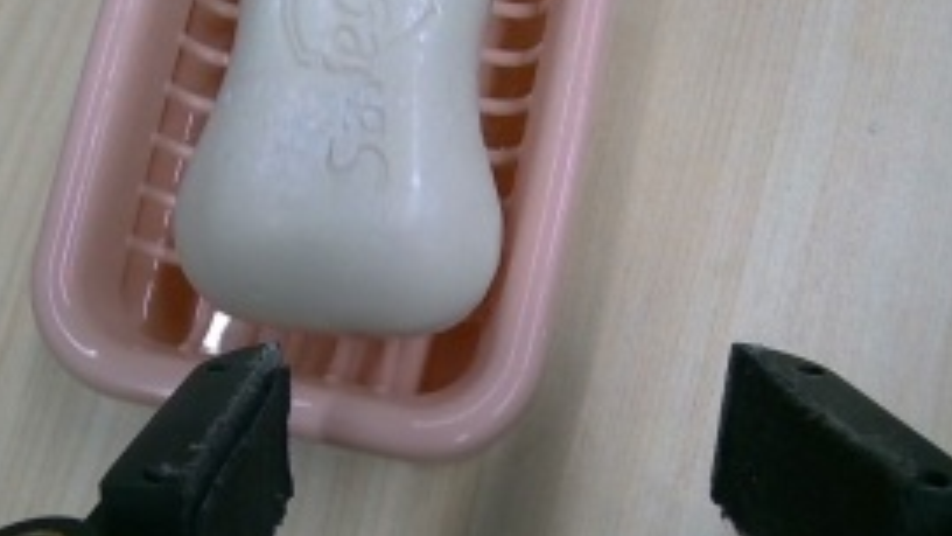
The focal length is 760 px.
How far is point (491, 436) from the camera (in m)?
0.118
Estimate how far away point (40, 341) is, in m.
0.157
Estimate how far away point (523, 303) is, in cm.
12.0
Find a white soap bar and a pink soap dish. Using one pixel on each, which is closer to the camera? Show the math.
White soap bar: pixel (337, 215), depth ≈ 10.8 cm
Pink soap dish: pixel (96, 289), depth ≈ 13.0 cm
Compare the depths: 10.8 < 13.0
Closer: white soap bar
